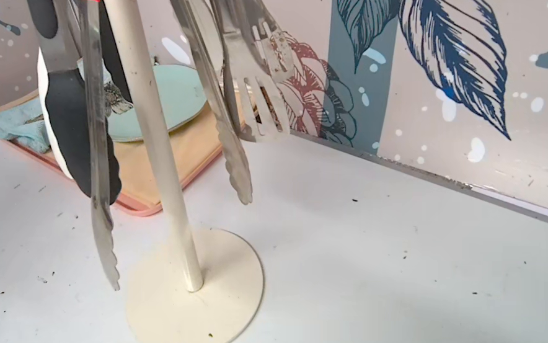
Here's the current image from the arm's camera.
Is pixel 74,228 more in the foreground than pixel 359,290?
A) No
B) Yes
A) No
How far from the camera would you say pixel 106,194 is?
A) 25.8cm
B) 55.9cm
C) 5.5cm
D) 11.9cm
A) 25.8cm
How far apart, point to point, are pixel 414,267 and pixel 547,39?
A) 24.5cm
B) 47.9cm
A) 24.5cm
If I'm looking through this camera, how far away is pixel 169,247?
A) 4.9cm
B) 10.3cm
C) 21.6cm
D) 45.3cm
D) 45.3cm
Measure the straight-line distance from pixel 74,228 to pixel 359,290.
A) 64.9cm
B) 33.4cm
B) 33.4cm
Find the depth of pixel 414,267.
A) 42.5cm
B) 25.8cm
A) 42.5cm
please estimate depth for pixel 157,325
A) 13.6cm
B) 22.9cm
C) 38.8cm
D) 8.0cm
C) 38.8cm
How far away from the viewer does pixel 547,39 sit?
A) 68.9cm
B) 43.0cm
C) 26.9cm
B) 43.0cm
